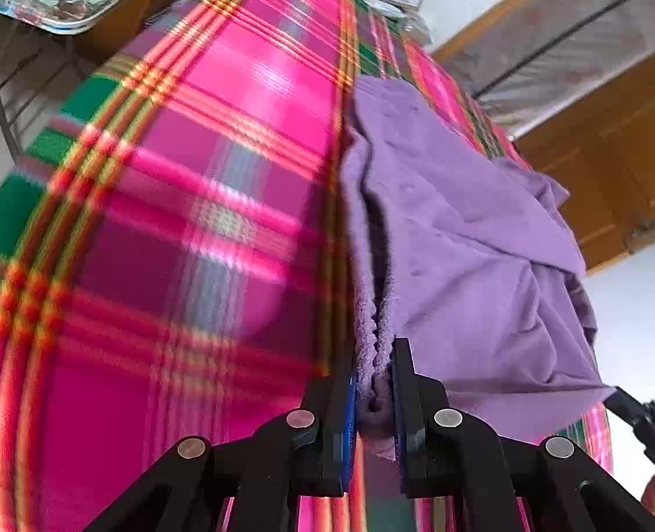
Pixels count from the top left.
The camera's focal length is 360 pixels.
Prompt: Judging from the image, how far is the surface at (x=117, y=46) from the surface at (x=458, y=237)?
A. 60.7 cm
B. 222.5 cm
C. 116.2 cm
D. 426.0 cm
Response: C

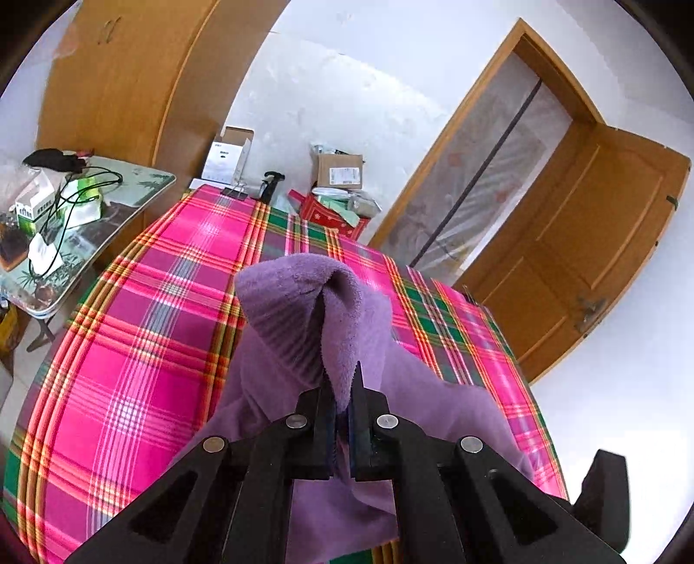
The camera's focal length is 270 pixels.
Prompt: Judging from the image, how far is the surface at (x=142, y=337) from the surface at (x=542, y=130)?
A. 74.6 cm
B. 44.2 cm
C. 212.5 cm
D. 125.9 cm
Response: C

